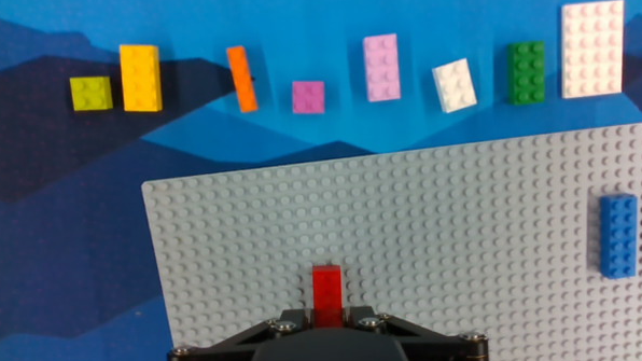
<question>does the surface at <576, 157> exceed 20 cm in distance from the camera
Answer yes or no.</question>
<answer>Yes</answer>
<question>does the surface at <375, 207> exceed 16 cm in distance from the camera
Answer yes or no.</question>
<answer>Yes</answer>
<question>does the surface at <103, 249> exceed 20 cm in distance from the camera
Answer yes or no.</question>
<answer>Yes</answer>
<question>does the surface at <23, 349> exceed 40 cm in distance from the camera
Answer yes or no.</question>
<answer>No</answer>
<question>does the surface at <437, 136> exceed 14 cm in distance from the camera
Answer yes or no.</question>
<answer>Yes</answer>
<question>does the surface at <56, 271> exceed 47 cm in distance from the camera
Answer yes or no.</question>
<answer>No</answer>
